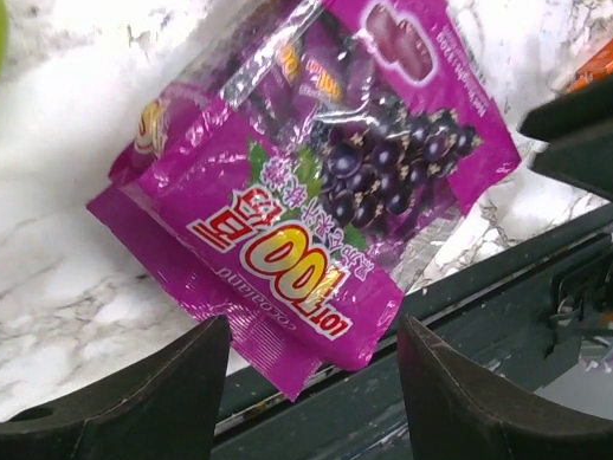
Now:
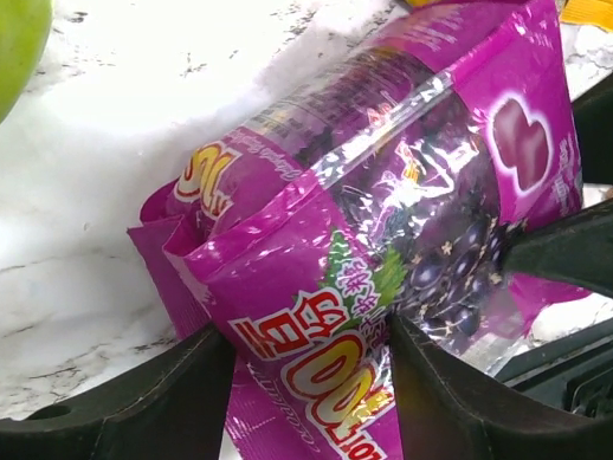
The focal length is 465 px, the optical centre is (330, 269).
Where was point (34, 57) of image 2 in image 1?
[1, 48]
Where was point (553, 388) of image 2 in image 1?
[538, 284]
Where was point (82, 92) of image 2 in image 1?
[49, 73]
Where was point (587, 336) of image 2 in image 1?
[570, 233]
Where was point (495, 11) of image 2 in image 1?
out of view
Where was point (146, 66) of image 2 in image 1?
[95, 43]
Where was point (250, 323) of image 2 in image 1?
[202, 223]
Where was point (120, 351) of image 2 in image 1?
[124, 281]
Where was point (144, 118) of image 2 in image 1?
[104, 86]
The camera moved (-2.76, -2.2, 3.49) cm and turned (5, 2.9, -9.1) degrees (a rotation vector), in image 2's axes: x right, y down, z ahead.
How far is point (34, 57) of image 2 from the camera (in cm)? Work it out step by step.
Match in image 1: (1, 48)
Lens distortion: small
Corrected for the turn = (1, 48) rotated by (-5, -2.9, 9.1) degrees = (16, 39)
Parallax in x = 16 - 34 = -18 px
Pixels from centre = 16 - 330 = -314 px
Depth = (focal length · move right - pixels from centre · move ahead) / parallax = (465 · (-2.76) - (-314) · 3.49) / (-18) = (-1283.4 - (-1095.86)) / (-18) = -187.54 / (-18) = 10.4 cm
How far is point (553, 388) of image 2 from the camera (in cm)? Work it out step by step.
Match in image 1: (538, 284)
Lens distortion: small
Corrected for the turn = (538, 284) rotated by (-5, -2.9, 9.1) degrees = (504, 355)
Parallax in x = 504 - 553 = -49 px
Pixels from centre = 504 - 330 = 174 px
Depth = (focal length · move right - pixels from centre · move ahead) / parallax = (465 · (-2.76) - 174 · 3.49) / (-49) = (-1283.4 - 607.26) / (-49) = -1890.66 / (-49) = 38.6 cm
